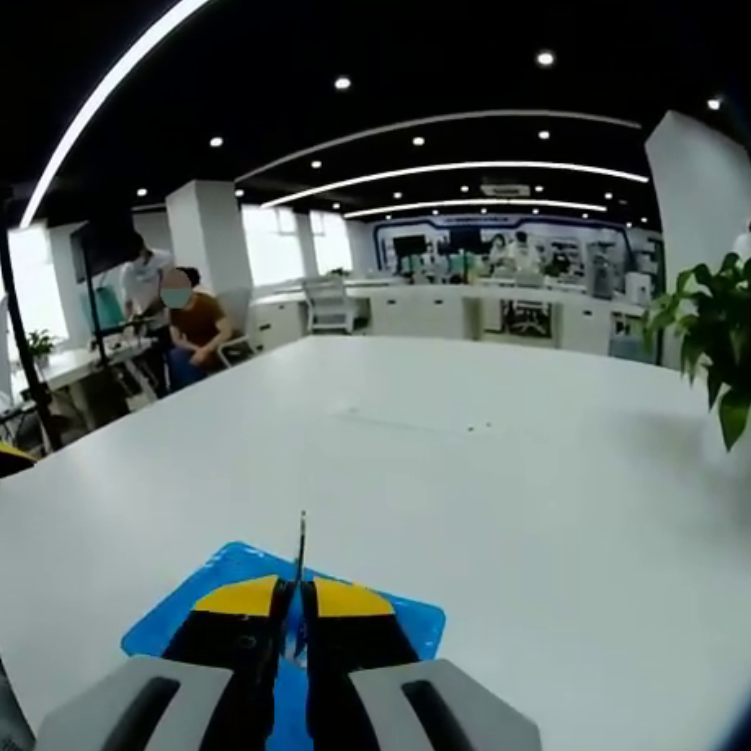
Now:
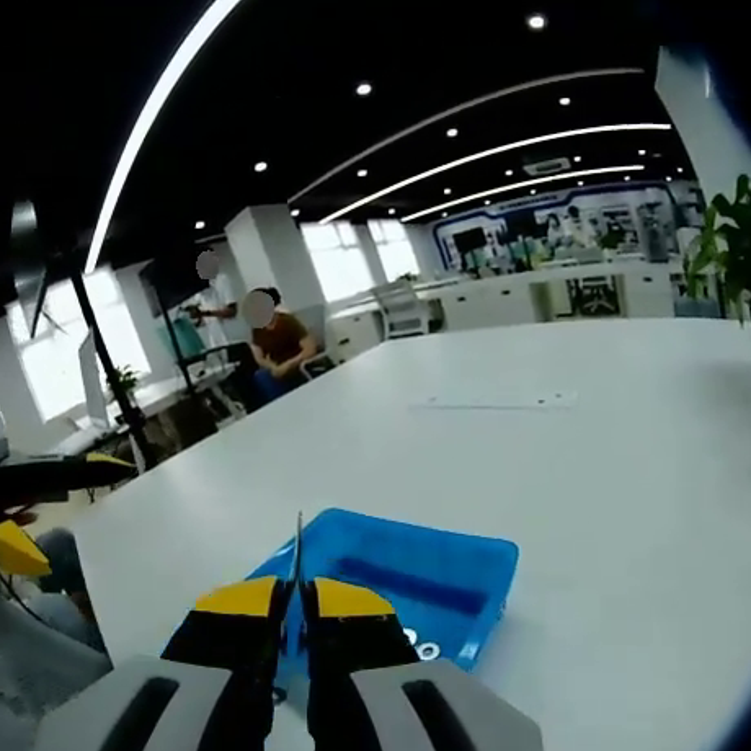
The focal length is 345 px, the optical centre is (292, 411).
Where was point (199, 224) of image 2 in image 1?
[141, 191]
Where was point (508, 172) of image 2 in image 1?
[464, 188]
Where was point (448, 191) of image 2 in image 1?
[398, 196]
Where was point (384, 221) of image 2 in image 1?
[326, 214]
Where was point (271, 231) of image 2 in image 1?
[212, 207]
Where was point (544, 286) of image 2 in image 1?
[477, 301]
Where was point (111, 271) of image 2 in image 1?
[46, 229]
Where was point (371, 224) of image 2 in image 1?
[313, 215]
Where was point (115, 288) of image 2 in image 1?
[46, 246]
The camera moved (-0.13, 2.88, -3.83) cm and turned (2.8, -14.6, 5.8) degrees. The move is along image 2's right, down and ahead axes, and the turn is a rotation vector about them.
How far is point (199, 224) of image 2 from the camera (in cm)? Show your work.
In image 1: (141, 191)
Lens distortion: too large to triangulate
Estimated depth ≈ 399.6 cm
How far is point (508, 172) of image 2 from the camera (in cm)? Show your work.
In image 1: (464, 188)
Lens distortion: too large to triangulate
Estimated depth ≈ 376.4 cm
